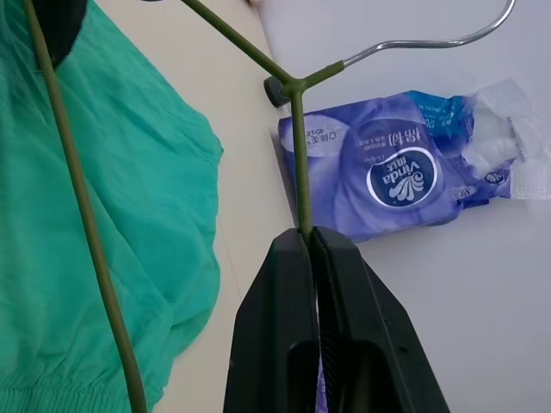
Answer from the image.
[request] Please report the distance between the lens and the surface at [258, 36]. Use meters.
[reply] ~0.739 m
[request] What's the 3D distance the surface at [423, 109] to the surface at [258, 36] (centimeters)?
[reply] ~38.4 cm
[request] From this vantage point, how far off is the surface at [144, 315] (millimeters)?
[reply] ~216 mm
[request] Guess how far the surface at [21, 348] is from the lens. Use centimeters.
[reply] ~15.1 cm
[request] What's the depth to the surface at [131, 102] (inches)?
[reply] ~11.3 in
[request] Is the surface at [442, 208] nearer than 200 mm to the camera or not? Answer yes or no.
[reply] No
